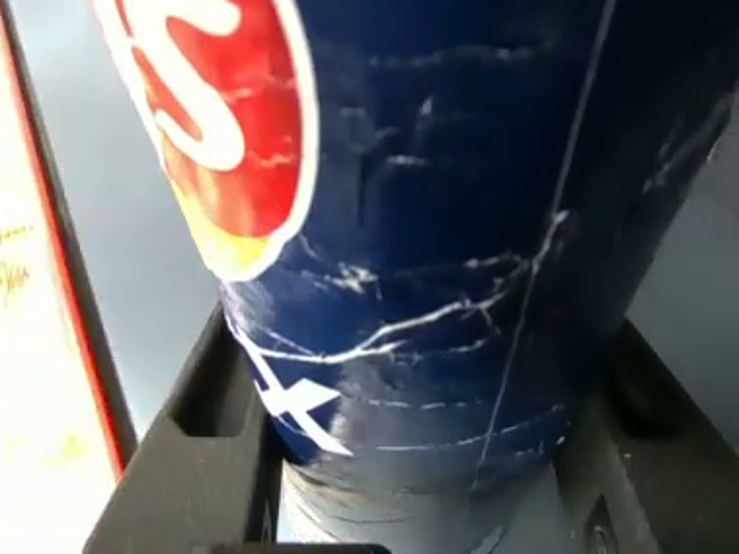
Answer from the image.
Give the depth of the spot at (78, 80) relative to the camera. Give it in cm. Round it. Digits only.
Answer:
43
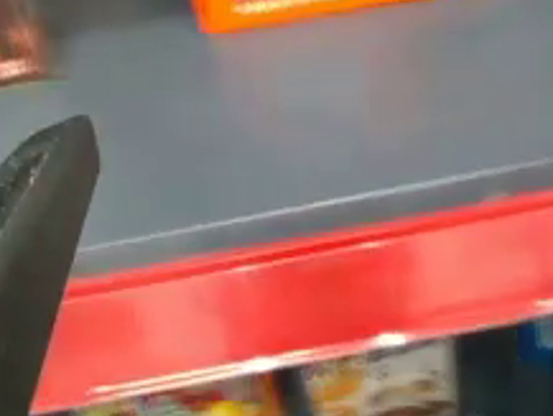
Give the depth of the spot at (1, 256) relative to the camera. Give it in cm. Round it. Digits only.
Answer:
9
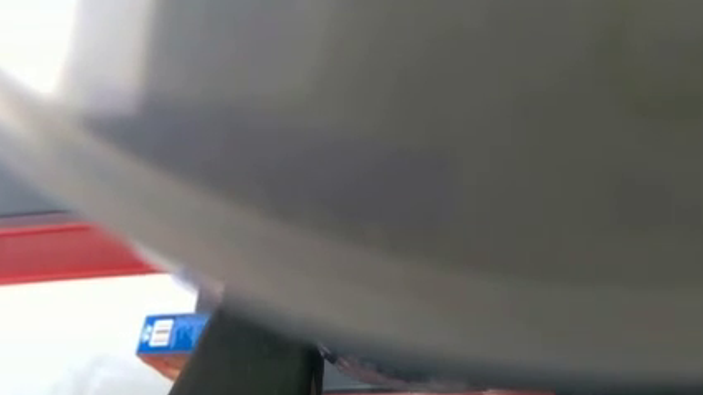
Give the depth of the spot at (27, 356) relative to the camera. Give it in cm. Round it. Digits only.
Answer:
128
